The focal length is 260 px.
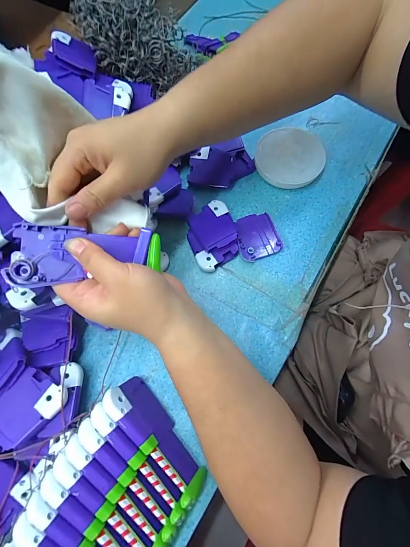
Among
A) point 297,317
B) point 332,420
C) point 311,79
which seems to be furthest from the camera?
point 332,420

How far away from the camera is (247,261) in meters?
0.329

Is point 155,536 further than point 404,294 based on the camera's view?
No

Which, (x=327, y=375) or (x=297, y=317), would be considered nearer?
(x=297, y=317)

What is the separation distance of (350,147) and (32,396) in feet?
1.615

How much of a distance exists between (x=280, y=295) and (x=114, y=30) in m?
0.373

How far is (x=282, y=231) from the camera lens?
339 mm

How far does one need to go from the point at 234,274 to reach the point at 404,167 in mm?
751

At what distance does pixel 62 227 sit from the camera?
223 mm

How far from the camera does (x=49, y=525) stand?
0.214m

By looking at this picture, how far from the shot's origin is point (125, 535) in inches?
8.60

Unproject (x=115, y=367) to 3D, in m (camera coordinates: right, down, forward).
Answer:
(-0.100, 0.105, 0.295)

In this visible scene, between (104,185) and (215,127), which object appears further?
(215,127)

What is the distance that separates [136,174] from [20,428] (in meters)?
0.249

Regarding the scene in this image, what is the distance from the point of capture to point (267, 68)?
0.219 metres

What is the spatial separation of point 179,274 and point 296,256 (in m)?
0.147

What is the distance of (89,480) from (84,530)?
3.5 cm

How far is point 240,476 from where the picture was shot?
20.2cm

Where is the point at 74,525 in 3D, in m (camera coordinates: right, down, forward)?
(-0.107, 0.206, 0.216)

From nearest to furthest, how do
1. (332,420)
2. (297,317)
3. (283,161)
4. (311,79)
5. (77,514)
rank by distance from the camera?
(77,514)
(311,79)
(297,317)
(283,161)
(332,420)

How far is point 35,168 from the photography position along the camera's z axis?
21.9cm

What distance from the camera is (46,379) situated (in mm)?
255

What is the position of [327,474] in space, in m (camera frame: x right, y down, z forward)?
(0.107, 0.176, 0.230)
